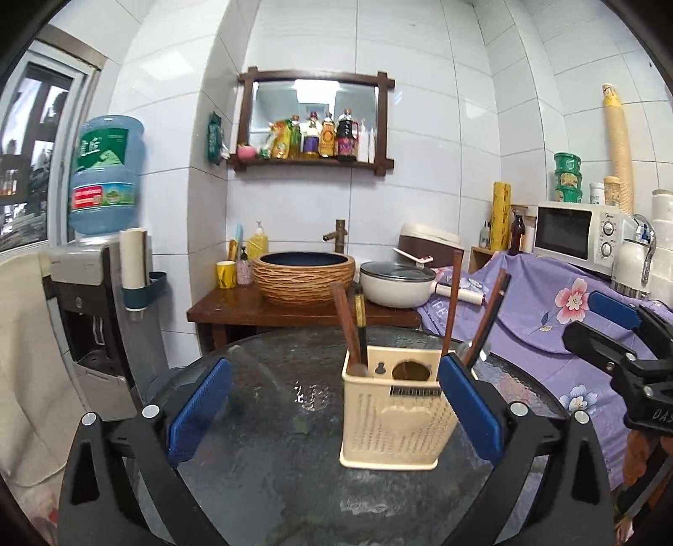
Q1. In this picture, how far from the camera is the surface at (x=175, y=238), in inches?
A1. Roughly 29.5 in

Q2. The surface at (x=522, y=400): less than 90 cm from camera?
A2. Yes

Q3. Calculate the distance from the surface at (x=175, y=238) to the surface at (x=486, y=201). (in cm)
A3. Roughly 149.9 cm

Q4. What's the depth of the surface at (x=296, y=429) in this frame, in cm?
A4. Roughly 34.3 cm

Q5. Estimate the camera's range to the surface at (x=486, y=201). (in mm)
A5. Roughly 1222 mm

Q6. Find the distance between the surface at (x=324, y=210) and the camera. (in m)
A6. Roughly 1.168 m

